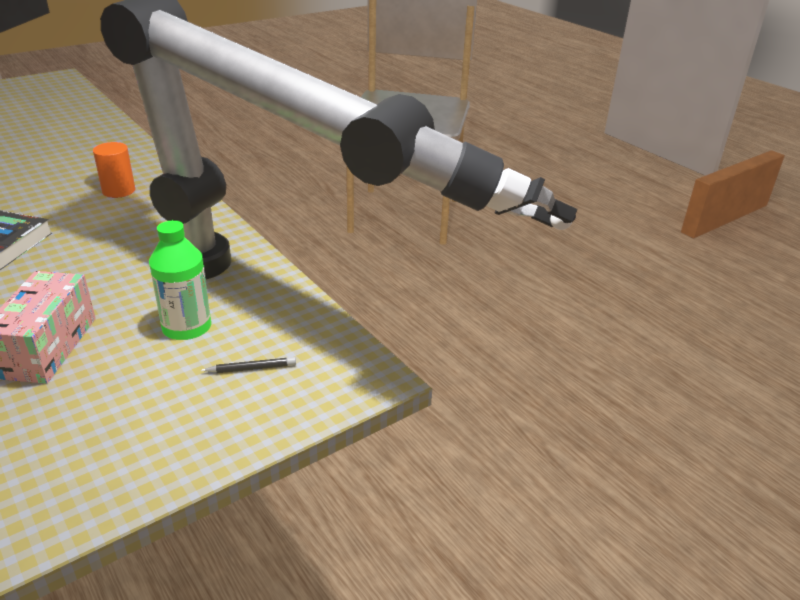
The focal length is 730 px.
1. Compute the depth of the pen at (252, 365) in camera coordinates.
(A) 1423 mm (B) 2333 mm (C) 867 mm (D) 3826 mm
C
2. From the camera's point of view, how much farther is the cylinder at (114, 169) than the box at (43, 325)?
(A) 377 mm (B) 231 mm
A
3. Who's farther from the camera here, the bottle at (179, 284) or the surface at (720, 477)?
(A) the bottle at (179, 284) (B) the surface at (720, 477)
B
4. The surface at (497, 186) vs the surface at (39, 222), which is nearer the lens?
(A) the surface at (497, 186) (B) the surface at (39, 222)
A
